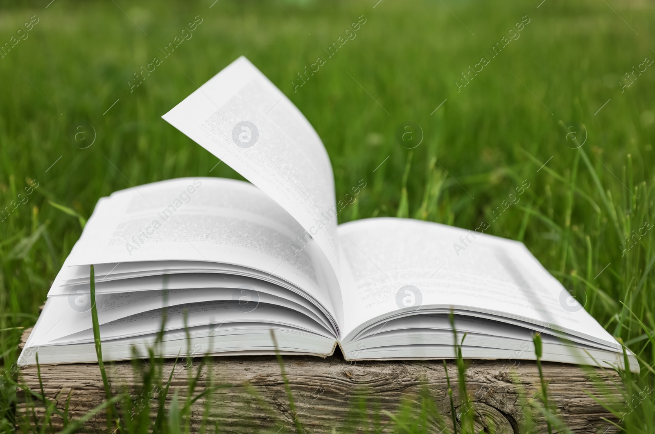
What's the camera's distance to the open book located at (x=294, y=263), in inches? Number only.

11.8

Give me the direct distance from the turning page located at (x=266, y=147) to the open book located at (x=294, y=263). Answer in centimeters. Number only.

5.7

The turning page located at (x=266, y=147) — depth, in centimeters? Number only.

30.9

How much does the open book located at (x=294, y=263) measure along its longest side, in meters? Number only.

0.256

